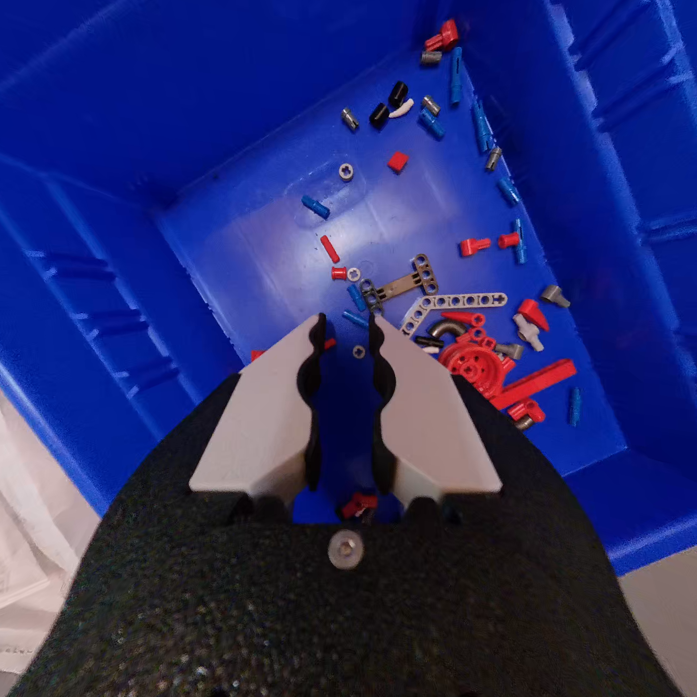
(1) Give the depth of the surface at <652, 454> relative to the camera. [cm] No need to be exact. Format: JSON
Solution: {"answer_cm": 17}
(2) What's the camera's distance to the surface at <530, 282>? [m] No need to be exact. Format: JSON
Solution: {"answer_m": 0.17}
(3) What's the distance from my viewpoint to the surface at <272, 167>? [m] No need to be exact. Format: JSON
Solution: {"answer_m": 0.16}
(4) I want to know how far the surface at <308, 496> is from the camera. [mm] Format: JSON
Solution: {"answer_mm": 180}
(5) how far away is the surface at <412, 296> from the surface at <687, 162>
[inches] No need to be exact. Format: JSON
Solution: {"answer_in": 4}
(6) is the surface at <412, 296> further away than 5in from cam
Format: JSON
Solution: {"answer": true}
